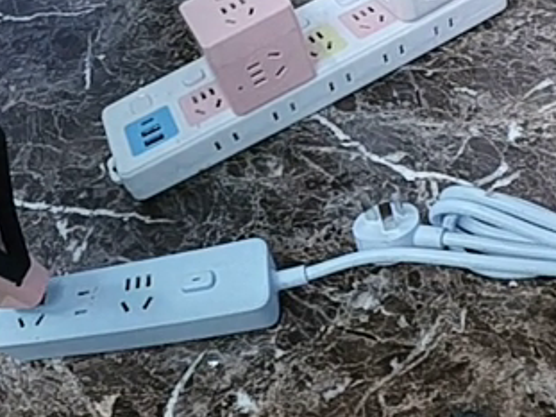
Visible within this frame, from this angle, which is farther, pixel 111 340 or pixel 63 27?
pixel 63 27

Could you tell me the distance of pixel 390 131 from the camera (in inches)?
15.04

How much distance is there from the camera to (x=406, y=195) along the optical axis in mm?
350

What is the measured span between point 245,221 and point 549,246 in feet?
0.587

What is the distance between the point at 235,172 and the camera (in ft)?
1.305

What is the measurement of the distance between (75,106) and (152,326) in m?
0.254

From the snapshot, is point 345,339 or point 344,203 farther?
point 344,203

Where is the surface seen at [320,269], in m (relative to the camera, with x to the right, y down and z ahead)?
(0.022, 0.032, 0.319)

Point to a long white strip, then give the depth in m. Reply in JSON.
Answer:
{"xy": [338, 77], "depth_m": 0.393}

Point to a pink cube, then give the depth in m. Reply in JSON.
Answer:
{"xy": [245, 36], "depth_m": 0.343}

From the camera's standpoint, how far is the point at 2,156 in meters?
0.278

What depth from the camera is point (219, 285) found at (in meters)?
0.318

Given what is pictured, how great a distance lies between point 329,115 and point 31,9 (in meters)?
0.424

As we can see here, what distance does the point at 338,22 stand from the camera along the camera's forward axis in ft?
1.345

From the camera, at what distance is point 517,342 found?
282 mm

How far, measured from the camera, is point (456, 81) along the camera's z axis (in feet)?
1.278

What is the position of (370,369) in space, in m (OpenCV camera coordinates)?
(0.047, 0.080, 0.297)

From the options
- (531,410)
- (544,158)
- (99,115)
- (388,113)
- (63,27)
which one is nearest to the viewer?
(531,410)

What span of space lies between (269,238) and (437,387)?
0.436 ft
